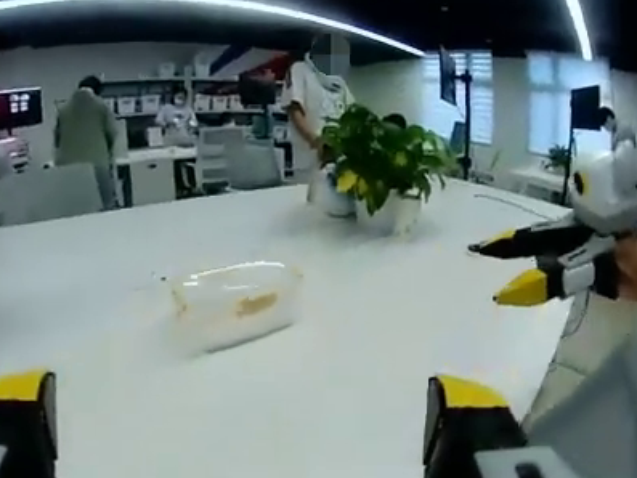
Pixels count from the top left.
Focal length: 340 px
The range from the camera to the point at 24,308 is 41 cm.
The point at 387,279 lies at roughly 65 cm from the camera.
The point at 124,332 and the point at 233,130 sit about 275 cm from each other.
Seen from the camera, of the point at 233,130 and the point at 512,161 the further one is the point at 512,161.
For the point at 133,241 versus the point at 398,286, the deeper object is the point at 133,241.
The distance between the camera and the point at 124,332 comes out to 42 cm.
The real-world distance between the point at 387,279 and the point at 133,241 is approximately 61 cm.
